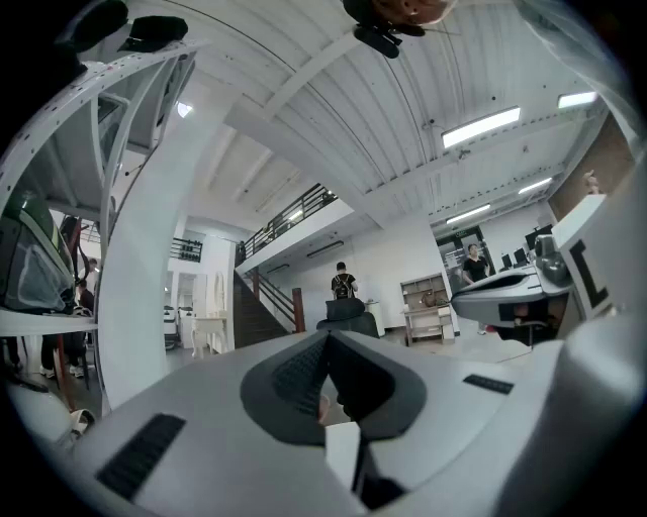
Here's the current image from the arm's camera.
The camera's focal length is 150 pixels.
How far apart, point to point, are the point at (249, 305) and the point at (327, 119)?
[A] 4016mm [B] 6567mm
A

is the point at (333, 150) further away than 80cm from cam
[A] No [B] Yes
B

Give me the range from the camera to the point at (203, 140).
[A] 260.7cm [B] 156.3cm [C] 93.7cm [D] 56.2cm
A

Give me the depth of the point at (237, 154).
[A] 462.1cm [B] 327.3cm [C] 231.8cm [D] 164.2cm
B

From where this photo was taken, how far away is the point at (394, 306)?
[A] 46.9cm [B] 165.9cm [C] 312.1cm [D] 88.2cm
C

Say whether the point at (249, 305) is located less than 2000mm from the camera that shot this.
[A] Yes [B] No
B

